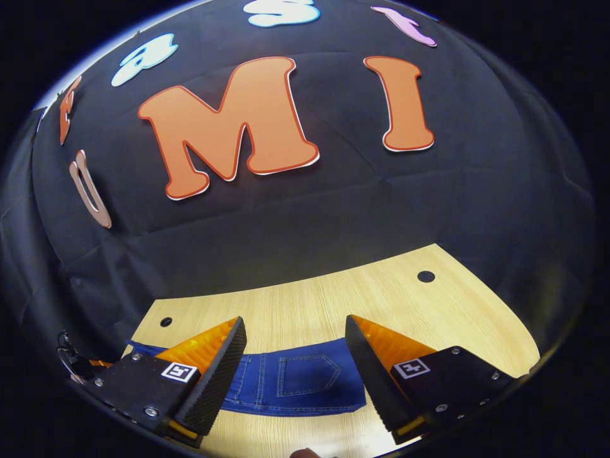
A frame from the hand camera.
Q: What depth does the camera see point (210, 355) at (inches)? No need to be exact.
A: Looking through the camera, point (210, 355) is about 3 inches away.
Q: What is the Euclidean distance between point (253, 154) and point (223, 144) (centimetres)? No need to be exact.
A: Between point (253, 154) and point (223, 144), the distance is 7 centimetres.
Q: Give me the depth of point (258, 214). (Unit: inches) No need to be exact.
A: In this image, the depth of point (258, 214) is roughly 18 inches.
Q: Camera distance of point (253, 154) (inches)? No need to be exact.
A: In this image, the depth of point (253, 154) is roughly 15 inches.
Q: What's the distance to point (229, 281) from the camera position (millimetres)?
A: Point (229, 281) sits 573 millimetres from the camera.
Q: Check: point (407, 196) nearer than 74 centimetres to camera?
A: Yes
